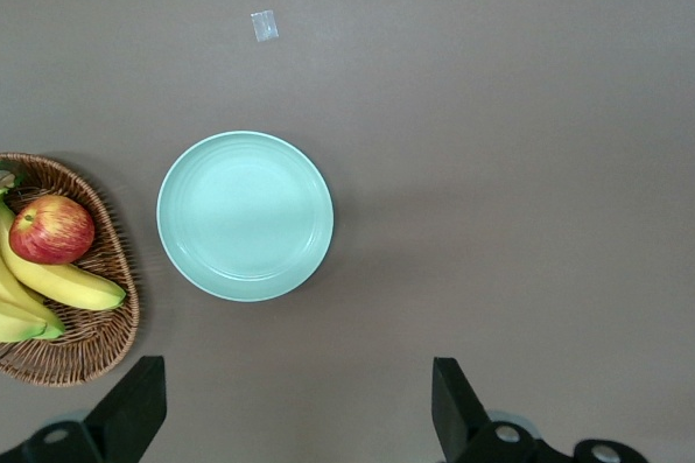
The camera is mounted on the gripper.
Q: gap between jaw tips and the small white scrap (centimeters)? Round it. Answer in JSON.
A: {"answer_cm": 42}
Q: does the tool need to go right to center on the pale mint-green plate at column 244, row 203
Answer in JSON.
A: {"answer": false}
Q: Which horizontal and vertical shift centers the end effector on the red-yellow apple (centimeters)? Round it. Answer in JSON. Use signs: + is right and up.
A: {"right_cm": -27, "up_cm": 0}
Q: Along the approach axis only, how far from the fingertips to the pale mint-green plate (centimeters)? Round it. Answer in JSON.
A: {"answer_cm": 37}
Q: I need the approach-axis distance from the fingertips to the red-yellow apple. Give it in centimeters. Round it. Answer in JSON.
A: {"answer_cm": 29}
